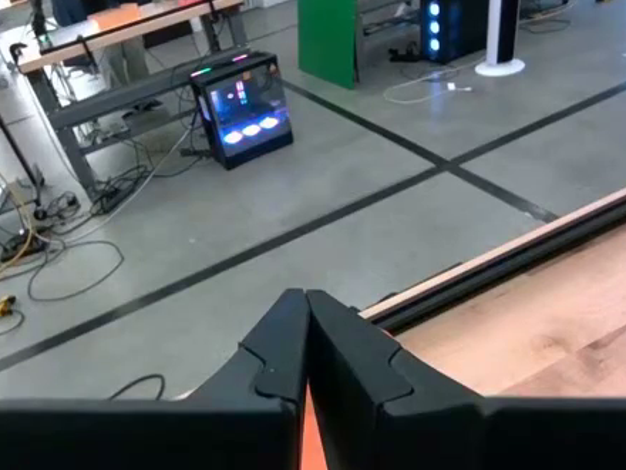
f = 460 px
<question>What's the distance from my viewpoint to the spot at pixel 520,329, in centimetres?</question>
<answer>44.4 cm, roughly.</answer>
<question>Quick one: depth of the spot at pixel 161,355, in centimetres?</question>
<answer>Approximately 161.3 cm.</answer>
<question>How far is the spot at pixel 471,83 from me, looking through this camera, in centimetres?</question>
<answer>About 308.6 cm.</answer>
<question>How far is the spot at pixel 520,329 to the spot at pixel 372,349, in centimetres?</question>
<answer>About 41.4 cm, straight-line.</answer>
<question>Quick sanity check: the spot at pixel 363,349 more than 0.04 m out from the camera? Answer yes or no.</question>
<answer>yes</answer>
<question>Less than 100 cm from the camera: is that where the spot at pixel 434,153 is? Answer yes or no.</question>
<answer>no</answer>
